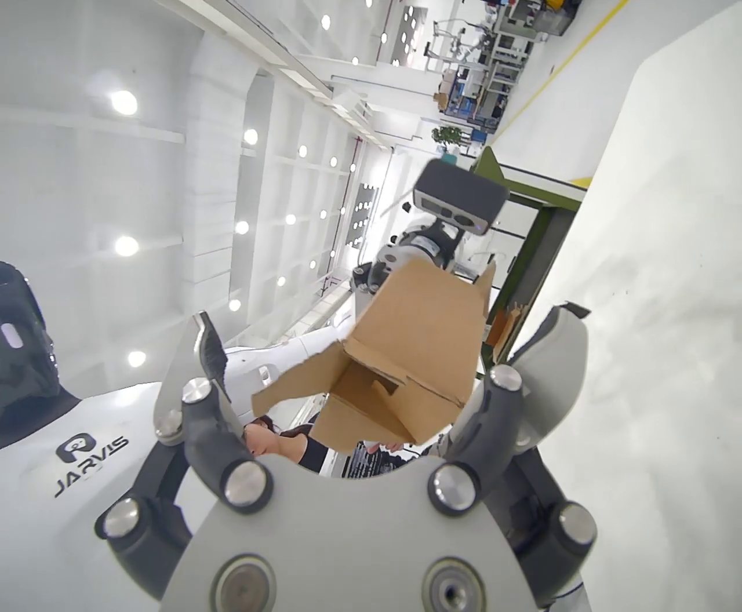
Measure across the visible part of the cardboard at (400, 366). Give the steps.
Physical span: about 19.6 cm
Edge pixels: (317, 440), (490, 287)
Span in pixels = sqrt((490 - 317)^2 + (440 - 287)^2) = 231 px
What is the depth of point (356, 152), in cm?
613.7
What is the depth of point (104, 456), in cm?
24.2
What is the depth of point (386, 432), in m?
0.207
